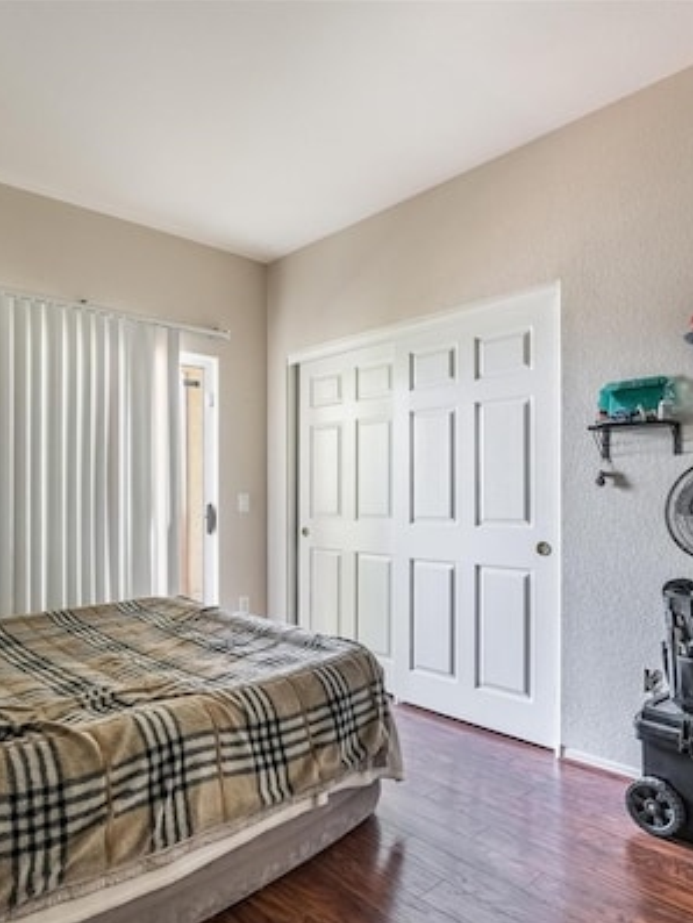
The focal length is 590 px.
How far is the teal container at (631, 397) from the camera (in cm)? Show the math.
Opposite edges: (597, 402), (675, 393)
Physical span: about 30.4 cm
Span in the image = sqrt((675 - 597)^2 + (402 - 393)^2) = 79 px
Distance = focal length * physical span / span in the image = 590 * 30.4 / 79 = 227.0 cm
